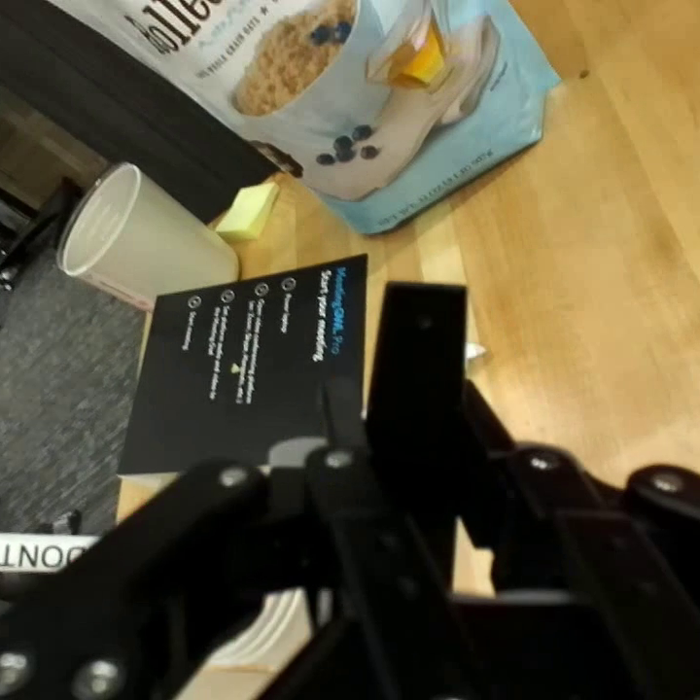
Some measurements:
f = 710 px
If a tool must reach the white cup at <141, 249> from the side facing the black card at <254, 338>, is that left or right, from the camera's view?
right
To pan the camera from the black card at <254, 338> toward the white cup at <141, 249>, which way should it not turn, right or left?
right
